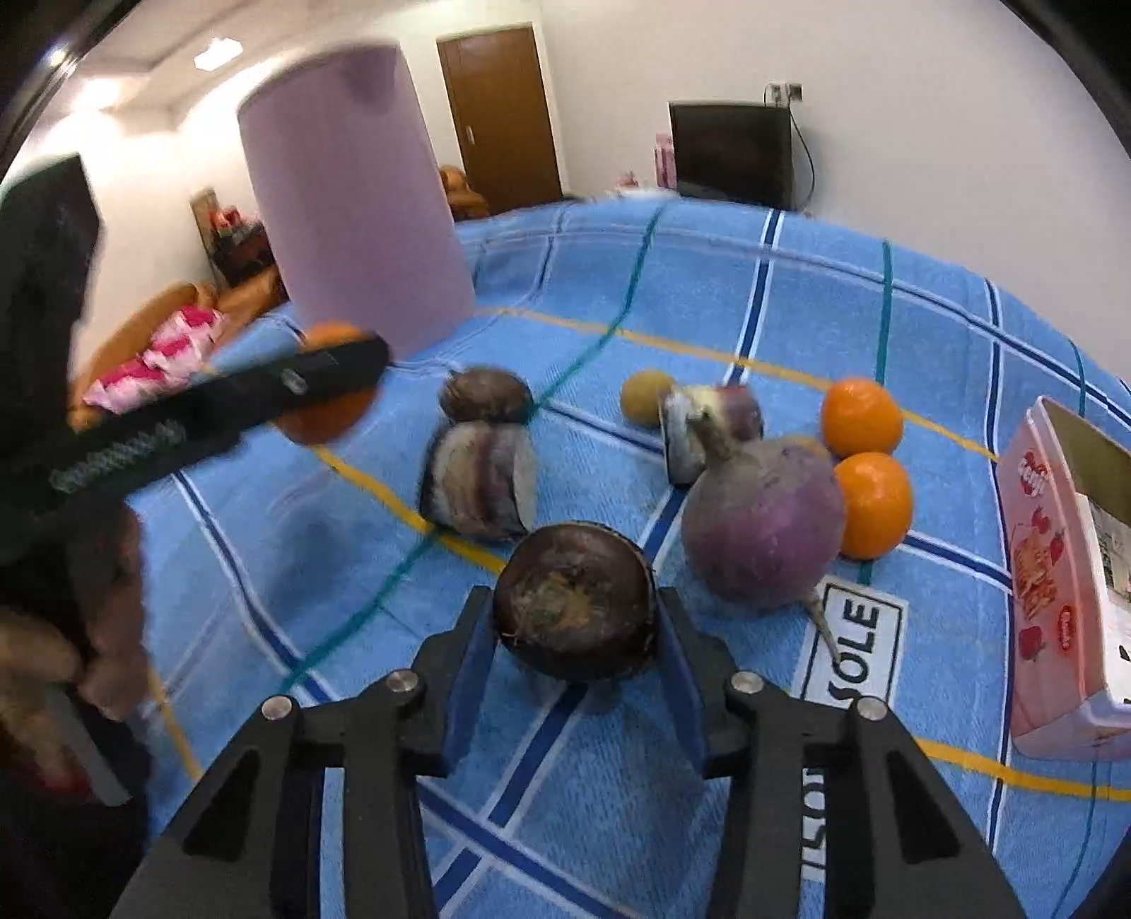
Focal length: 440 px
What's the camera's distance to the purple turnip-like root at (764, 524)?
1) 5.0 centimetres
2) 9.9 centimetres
2)
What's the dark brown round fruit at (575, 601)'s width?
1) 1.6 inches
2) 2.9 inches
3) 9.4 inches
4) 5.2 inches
1)
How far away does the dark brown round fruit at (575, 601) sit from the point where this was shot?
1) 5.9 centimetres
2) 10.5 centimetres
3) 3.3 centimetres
2)
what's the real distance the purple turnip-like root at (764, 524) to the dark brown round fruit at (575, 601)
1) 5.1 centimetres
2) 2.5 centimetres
1)
